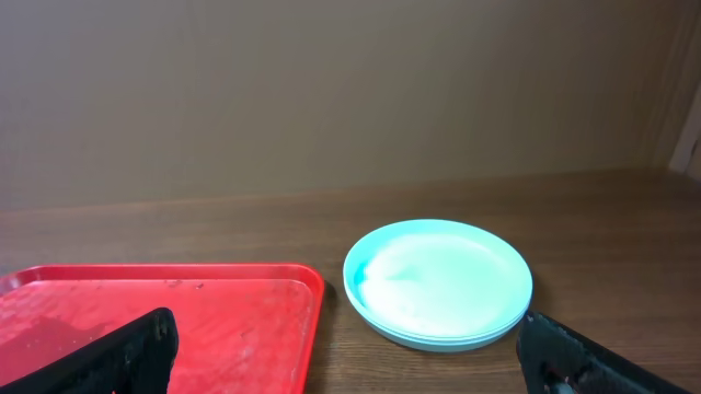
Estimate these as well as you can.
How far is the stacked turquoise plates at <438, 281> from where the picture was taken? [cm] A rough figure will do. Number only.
38
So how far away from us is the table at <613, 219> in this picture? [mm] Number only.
481
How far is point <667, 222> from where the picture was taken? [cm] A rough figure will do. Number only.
46
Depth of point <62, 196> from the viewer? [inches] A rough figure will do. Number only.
26
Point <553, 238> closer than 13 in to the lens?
No
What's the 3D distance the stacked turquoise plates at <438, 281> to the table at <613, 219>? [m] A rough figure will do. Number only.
0.29
